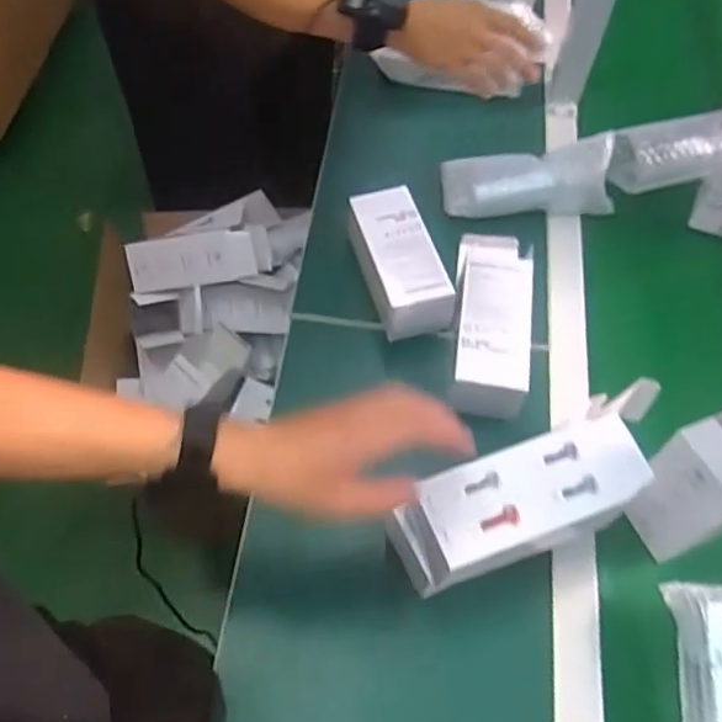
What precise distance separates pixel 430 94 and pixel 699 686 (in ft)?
2.643

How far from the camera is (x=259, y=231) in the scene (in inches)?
41.81

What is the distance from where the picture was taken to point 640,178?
0.947m

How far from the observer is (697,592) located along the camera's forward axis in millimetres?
658

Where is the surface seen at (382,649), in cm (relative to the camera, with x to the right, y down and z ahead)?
(2.1, 30.3, 76.9)

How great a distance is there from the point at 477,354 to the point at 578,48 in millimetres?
563

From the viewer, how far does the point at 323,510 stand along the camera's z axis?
0.459 meters

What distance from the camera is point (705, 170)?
0.938 metres

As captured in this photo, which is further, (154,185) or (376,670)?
(154,185)

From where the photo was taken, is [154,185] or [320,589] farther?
[154,185]

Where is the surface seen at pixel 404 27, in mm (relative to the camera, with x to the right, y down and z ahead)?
(44, -344, 719)

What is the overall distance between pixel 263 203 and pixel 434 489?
2.244ft

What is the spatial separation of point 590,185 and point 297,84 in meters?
0.396

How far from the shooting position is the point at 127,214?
174.7 cm

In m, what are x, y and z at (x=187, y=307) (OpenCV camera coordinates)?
(-0.253, -0.079, 1.010)

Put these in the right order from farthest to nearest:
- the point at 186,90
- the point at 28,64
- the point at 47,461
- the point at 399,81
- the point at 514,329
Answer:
the point at 28,64 → the point at 399,81 → the point at 186,90 → the point at 514,329 → the point at 47,461

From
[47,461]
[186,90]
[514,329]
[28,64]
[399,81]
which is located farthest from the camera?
[28,64]

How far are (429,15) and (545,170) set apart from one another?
243mm

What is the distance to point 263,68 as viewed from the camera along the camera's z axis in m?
0.912

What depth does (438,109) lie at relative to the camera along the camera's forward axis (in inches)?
41.44

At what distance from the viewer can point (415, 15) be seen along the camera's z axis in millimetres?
731

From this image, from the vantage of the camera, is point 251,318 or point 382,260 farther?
point 251,318

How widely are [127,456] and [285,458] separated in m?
0.098
